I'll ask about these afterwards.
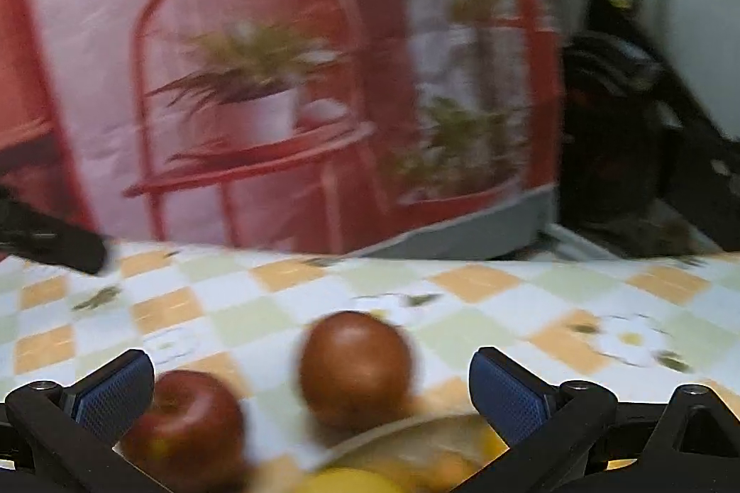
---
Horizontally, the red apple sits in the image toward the left.
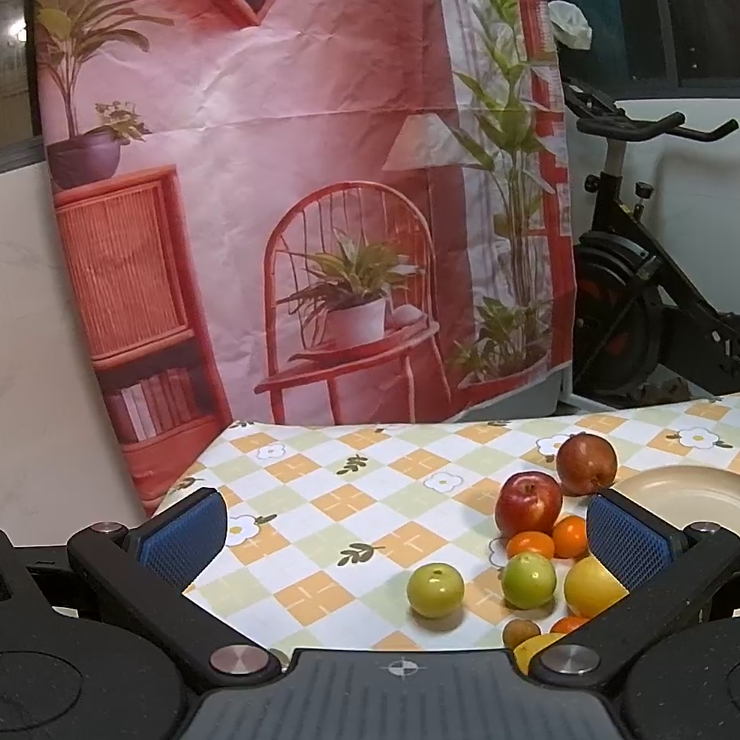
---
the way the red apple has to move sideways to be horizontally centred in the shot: left.
